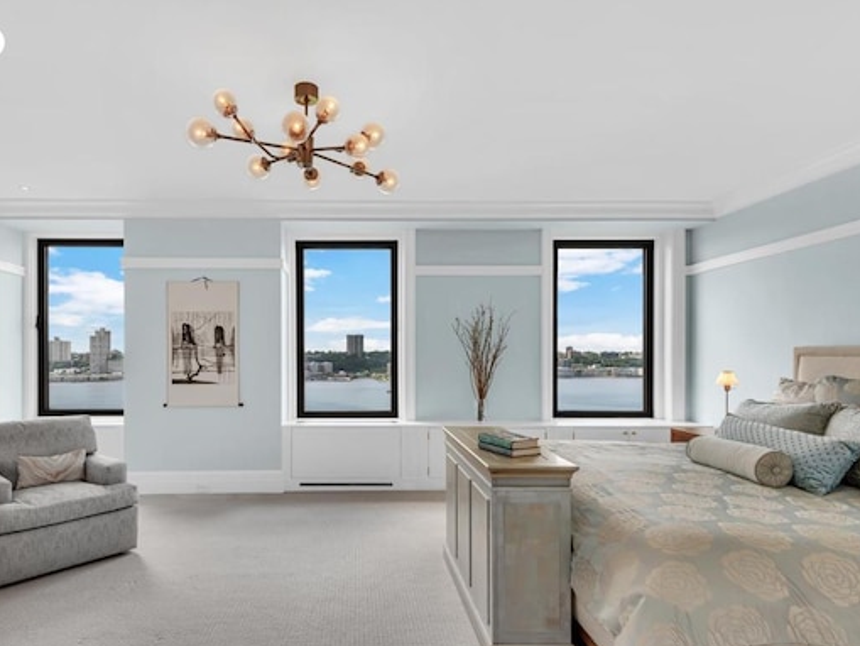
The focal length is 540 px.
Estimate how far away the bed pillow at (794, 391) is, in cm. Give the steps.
Endpoints: (776, 388), (815, 396)
Actual size ≈ 24.0 cm
Size in pixels = √((815 − 776)² + (396 − 388)²) = 40 px
Distance from the camera = focal length × actual size ÷ size in pixels = 540 × 24.0 ÷ 40 = 324.0 cm
